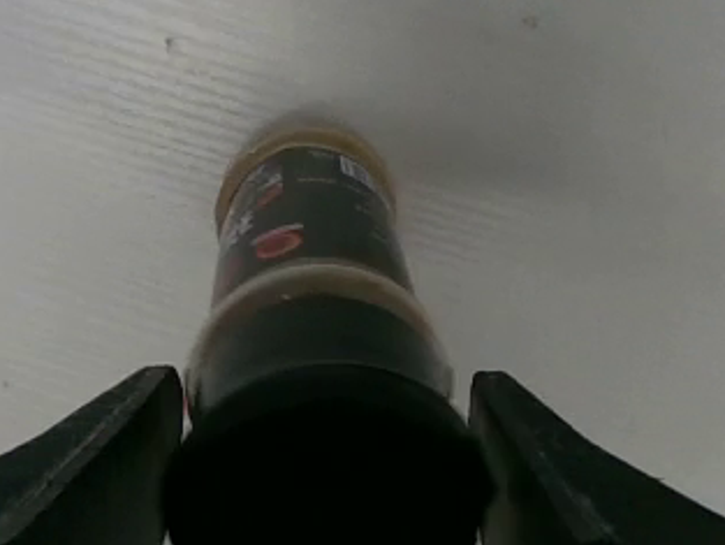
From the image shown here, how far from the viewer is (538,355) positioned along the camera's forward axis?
0.224m

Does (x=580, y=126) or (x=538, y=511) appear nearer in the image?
(x=538, y=511)

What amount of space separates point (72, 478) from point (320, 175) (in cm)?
9.3

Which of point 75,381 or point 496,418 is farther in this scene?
point 75,381

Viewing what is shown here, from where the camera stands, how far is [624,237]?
0.210 metres

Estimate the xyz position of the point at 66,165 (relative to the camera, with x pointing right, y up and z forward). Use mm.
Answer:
(-68, 25, 208)

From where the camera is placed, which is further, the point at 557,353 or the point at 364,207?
the point at 557,353

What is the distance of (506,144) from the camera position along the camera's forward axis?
0.660 feet

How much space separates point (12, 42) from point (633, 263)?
14.8 centimetres

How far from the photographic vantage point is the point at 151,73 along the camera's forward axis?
19.8cm

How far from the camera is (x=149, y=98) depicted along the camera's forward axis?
0.200 m

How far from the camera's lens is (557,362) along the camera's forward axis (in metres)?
0.225

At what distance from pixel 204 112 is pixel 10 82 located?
0.143 feet

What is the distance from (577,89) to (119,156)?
103 mm

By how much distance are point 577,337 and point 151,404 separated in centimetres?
12.4

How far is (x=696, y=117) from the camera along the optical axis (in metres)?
0.197

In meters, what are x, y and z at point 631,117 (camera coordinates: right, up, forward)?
(0.059, 0.034, 0.197)

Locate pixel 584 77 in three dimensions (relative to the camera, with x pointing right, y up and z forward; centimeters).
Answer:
(4.8, 4.2, 19.4)

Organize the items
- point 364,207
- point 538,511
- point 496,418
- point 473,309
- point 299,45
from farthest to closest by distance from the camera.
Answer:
point 473,309 > point 299,45 > point 364,207 > point 496,418 > point 538,511

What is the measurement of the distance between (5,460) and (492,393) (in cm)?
6.6

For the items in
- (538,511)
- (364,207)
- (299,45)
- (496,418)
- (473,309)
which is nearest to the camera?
(538,511)

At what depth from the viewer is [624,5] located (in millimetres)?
187

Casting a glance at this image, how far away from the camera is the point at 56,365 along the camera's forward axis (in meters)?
0.232
